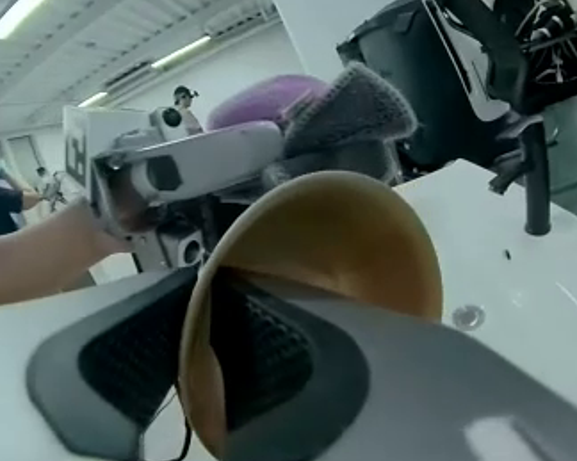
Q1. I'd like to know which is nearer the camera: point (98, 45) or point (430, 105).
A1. Point (430, 105) sits closer.

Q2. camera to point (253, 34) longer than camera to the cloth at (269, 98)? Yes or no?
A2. yes

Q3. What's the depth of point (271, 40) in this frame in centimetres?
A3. Around 390 centimeters.

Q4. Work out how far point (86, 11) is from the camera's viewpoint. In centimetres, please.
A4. Maybe 163 centimeters.

